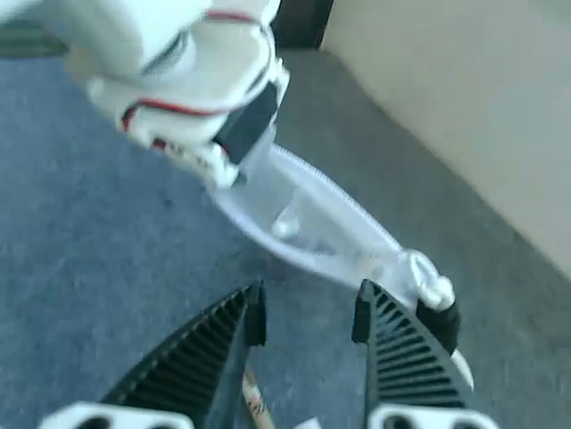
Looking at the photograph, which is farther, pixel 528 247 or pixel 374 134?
pixel 374 134

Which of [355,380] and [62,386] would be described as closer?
[62,386]

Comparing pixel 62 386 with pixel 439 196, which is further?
pixel 439 196

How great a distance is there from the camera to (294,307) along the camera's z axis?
338mm

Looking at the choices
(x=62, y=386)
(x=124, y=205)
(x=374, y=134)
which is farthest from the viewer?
(x=374, y=134)

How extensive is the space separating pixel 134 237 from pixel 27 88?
24.4 centimetres

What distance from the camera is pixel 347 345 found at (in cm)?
32.6

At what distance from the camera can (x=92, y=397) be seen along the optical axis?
10.19 inches

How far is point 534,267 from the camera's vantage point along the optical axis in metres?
0.449

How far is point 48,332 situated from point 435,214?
15.53 inches

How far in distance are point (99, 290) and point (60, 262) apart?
41 mm

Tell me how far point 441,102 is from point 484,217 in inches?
6.47

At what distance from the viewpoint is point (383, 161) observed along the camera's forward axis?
1.714ft

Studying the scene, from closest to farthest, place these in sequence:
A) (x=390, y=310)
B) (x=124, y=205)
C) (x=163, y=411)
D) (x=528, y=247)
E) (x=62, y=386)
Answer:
(x=163, y=411) → (x=390, y=310) → (x=62, y=386) → (x=124, y=205) → (x=528, y=247)

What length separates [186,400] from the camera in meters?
0.081

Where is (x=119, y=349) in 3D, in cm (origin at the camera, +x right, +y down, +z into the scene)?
(-12.3, 9.4, 28.2)

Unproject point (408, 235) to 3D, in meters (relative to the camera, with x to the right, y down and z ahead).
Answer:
(0.121, 0.022, 0.435)

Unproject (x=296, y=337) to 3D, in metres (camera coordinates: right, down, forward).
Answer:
(0.000, 0.097, 0.320)

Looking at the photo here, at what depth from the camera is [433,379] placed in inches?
3.37

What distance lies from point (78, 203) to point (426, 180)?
39.3 centimetres

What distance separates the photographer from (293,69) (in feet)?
2.088

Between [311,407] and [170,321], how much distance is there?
121mm

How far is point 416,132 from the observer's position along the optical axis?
0.584 m
